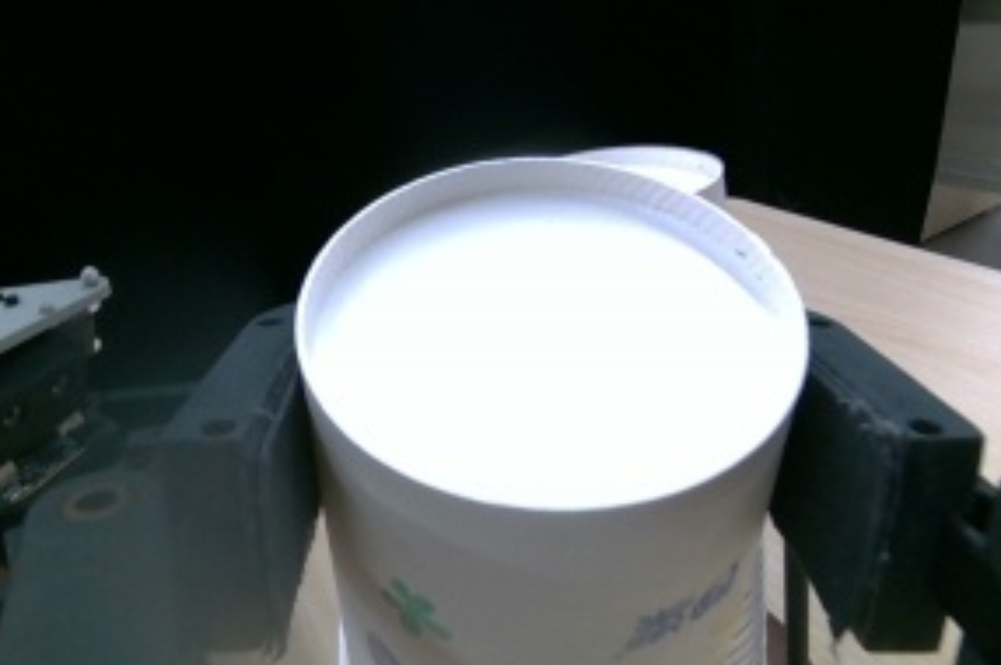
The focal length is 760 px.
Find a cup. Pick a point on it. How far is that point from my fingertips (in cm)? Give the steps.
Where the fingertips would meet: pixel (531, 351), depth ≈ 11.2 cm
Cup: pixel (551, 316), depth ≈ 8.6 cm
Forward = object depth - fingertip depth = 8.6 - 11.2 = -2.6 cm
Right of the fingertips ≈ 0.0 cm
Down from the fingertips ≈ -0.5 cm
Straight-line distance = sqrt(forward^2 + right^2 + down^2) = sqrt((-2.6)^2 + 0.0^2 + (-0.5)^2) = 2.6 cm
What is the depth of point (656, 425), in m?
0.074
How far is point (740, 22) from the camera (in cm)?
137.3
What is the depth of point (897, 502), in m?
0.071
